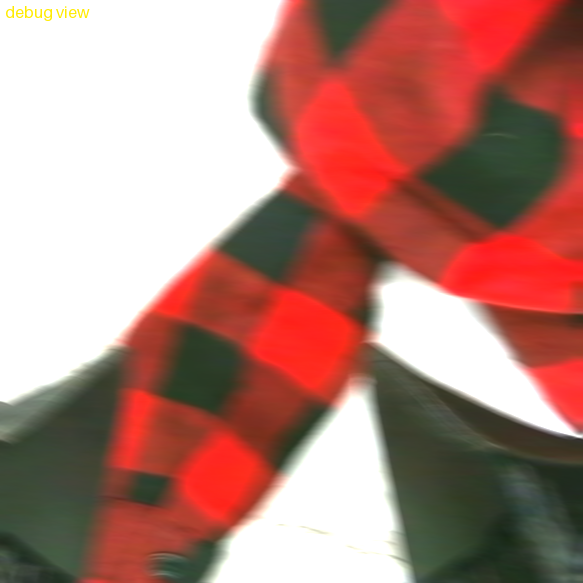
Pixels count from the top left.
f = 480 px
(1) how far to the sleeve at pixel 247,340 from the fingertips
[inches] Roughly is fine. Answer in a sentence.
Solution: The separation between the fingertips and the sleeve at pixel 247,340 measures 3 in.
